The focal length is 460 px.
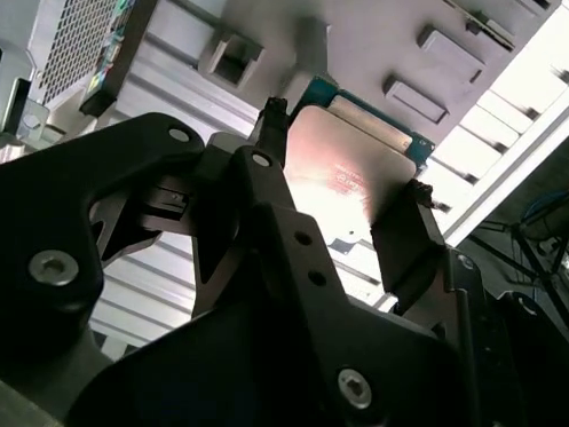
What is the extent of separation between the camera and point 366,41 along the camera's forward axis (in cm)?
35.8

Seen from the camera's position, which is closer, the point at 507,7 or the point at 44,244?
the point at 44,244

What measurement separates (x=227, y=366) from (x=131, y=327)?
1.846 ft

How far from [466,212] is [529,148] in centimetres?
8.6

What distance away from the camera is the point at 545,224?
136.7 cm

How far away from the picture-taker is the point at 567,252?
1155mm

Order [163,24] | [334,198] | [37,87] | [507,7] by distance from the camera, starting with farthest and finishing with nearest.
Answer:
[163,24] → [507,7] → [37,87] → [334,198]

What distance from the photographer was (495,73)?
0.363 m

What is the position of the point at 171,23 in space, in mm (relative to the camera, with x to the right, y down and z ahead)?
(-92, -154, 367)

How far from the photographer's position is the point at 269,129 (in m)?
0.129

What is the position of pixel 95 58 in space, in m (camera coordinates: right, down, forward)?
(-0.134, -0.110, 0.325)

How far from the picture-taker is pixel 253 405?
6.4 centimetres

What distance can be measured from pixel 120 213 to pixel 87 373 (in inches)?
1.74

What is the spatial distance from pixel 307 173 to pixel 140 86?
30.5 cm

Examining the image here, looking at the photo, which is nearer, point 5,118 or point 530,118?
point 5,118

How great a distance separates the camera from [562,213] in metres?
1.339

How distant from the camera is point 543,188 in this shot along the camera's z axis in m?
1.392

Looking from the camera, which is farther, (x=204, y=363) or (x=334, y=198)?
(x=334, y=198)

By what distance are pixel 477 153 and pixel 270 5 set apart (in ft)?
0.754

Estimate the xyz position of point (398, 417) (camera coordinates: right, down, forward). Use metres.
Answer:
(0.017, 0.030, 0.066)

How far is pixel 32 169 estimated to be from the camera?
3.11 inches

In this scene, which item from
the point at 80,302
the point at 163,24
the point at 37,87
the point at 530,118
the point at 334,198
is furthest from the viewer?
the point at 530,118

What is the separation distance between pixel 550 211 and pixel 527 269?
0.808 feet
